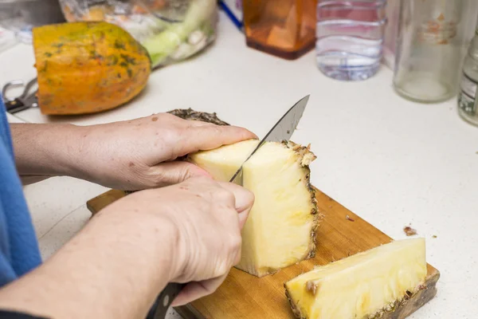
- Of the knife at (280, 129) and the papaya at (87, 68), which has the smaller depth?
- The knife.
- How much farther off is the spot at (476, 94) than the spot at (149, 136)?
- 7.2 inches.
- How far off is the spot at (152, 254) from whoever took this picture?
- 22.1 inches.
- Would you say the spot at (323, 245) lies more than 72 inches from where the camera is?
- No.
